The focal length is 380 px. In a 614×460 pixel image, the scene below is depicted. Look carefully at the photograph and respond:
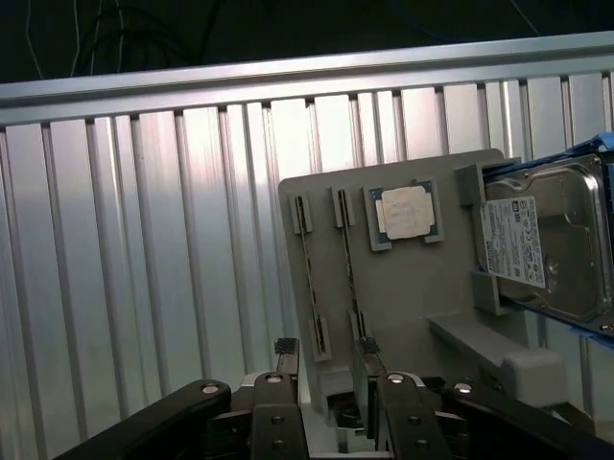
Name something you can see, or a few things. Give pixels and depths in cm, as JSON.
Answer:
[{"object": "holder", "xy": [403, 298], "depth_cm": 34.0}, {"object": "grey hard drive", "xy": [542, 241], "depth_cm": 24.2}]

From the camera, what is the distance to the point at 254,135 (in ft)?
1.125

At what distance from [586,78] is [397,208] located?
0.224 metres

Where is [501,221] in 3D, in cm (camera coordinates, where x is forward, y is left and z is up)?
(28.8, -15.0, 1.0)

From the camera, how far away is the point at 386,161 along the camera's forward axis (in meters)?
0.345

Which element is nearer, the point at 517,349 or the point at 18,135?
the point at 517,349

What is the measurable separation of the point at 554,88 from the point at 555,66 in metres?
0.020

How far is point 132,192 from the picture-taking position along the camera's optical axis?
1.118 ft

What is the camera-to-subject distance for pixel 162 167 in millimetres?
342

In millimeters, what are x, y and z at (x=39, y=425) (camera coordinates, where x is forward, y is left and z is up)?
(342, 244, -175)

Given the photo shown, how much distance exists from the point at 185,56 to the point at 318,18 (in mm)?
425

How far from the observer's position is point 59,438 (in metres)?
0.342

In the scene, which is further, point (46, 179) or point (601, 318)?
point (46, 179)

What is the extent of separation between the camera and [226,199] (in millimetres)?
343

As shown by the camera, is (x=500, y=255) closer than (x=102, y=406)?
Yes

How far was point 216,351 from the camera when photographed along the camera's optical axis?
13.57 inches

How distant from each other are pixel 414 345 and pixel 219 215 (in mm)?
213

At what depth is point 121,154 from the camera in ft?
1.116
